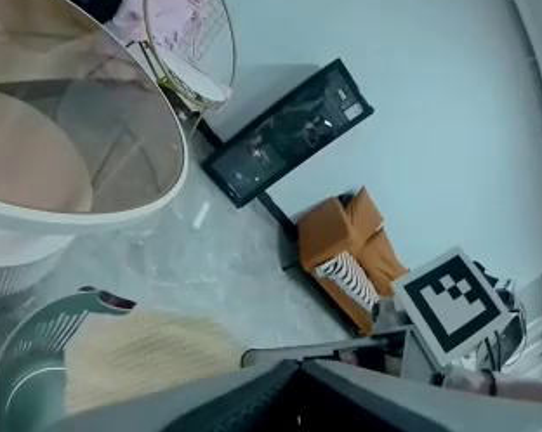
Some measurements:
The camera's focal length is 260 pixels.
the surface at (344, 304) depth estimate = 1.76 metres
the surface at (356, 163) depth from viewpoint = 1.98 metres
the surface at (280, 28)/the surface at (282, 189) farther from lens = the surface at (282, 189)
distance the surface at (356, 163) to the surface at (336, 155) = 0.18 metres
